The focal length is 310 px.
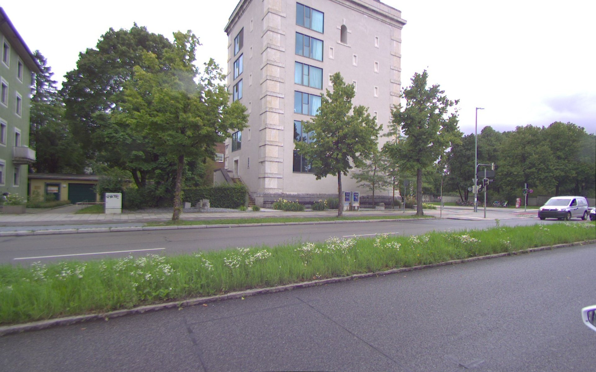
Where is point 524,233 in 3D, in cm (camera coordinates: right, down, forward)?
(635, 124, 867)

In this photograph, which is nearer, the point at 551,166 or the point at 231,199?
the point at 231,199

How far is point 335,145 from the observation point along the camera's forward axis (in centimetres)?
2018

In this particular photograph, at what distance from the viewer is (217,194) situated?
24312 mm

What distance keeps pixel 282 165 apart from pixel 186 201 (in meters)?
10.2

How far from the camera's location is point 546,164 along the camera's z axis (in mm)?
50779

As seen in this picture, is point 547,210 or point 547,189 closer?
point 547,210

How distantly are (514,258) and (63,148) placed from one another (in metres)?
42.0

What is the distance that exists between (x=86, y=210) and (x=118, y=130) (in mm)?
4790

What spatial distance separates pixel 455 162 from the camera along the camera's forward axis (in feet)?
196

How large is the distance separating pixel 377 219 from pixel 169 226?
11.9m

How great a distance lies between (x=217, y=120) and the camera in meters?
13.7

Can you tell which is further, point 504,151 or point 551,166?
point 504,151

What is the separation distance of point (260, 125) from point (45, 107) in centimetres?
2530

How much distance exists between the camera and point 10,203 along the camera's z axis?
1680 cm

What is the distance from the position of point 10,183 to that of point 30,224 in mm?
18215

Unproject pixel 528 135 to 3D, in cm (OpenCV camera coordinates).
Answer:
(4030, -906, 5406)

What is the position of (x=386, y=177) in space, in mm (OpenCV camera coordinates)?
(10310, -1252, 36387)

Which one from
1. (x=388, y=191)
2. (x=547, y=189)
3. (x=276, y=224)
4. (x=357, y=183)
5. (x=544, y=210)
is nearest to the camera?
(x=276, y=224)

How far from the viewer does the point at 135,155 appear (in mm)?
18858

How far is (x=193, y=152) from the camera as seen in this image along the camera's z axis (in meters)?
14.8

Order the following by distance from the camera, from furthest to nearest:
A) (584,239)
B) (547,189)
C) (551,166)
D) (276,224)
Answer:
(547,189)
(551,166)
(276,224)
(584,239)

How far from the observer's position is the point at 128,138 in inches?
716
